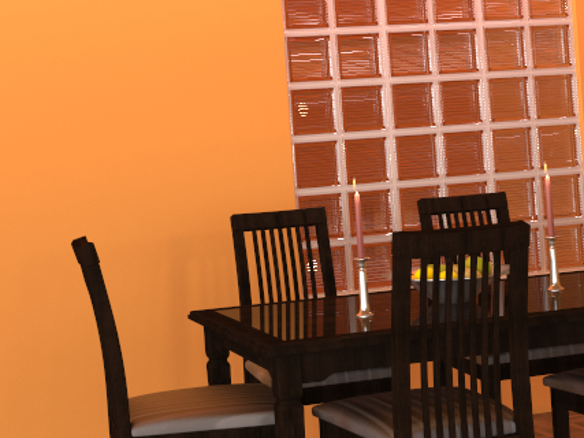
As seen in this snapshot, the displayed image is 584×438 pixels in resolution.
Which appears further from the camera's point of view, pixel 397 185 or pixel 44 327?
pixel 397 185

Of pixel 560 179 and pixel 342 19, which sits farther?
pixel 560 179

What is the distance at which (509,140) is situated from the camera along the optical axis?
14.0ft

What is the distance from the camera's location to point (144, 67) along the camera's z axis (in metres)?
3.83

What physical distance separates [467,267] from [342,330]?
50cm

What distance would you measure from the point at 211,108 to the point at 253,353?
4.43 ft

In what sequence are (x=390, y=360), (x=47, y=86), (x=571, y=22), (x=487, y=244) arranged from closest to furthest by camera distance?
1. (x=487, y=244)
2. (x=390, y=360)
3. (x=47, y=86)
4. (x=571, y=22)

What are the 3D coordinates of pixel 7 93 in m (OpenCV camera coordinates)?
(-0.88, -0.39, 3.70)

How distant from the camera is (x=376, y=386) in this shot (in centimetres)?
315

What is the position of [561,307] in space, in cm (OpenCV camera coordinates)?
(60, 20, 278)

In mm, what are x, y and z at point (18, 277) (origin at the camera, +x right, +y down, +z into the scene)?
(-848, 180, 3733)

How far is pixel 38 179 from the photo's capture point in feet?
12.3

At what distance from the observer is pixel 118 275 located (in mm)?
3829

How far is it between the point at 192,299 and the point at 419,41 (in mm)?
1170

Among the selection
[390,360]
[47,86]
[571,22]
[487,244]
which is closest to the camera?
[487,244]

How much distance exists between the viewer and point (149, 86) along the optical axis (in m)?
3.84

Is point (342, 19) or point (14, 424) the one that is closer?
point (14, 424)

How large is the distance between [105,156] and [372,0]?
1056 mm

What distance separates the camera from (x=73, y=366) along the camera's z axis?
3794mm

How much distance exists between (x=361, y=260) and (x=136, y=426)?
64 cm

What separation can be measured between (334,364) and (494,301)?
0.37m

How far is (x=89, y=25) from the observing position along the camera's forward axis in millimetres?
3773

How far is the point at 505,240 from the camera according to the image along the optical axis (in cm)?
238
